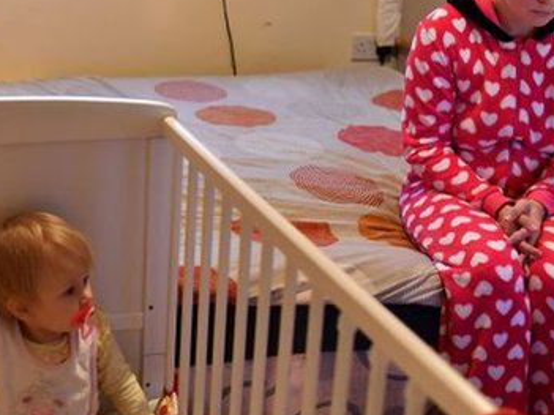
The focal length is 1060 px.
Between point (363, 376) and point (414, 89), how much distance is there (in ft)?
1.85

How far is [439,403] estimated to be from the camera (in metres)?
0.95

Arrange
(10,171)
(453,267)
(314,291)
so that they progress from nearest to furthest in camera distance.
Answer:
(314,291), (10,171), (453,267)

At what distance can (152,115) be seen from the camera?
5.46 ft

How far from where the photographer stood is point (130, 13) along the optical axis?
3502 mm

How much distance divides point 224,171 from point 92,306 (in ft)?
1.25

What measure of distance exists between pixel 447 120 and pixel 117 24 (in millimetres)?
1665

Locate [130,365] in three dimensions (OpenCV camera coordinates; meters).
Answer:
(-0.25, 0.27, 1.83)

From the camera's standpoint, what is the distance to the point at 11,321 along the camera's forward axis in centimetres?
163

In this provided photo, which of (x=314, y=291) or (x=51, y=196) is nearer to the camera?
(x=314, y=291)

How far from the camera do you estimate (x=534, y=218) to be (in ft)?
6.74

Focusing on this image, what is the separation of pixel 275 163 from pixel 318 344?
1.33 meters

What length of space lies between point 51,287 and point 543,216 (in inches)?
39.6

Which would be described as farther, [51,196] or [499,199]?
[499,199]

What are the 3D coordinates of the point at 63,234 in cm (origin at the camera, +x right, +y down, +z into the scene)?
(-32, 4, 157)

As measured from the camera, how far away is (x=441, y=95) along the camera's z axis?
83.4 inches

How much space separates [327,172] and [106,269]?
924 millimetres

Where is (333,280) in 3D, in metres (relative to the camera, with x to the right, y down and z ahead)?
(0.06, 0.08, 1.15)

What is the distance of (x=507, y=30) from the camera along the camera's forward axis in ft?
6.92

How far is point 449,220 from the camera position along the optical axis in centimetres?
208

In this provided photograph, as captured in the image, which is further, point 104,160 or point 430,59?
point 430,59

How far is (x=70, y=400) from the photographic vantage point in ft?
5.37

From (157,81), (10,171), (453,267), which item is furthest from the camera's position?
(157,81)
